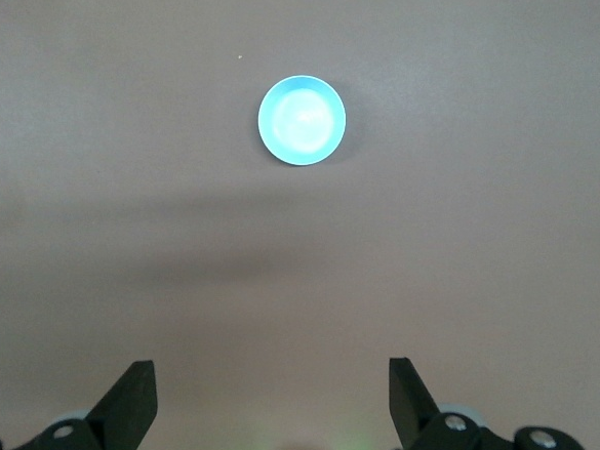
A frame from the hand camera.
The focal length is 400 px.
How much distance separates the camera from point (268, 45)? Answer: 558 mm
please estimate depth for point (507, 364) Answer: 648 mm
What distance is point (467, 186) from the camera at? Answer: 589 mm
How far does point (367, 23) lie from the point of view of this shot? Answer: 547 mm
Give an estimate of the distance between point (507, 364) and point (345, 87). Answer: 513 mm
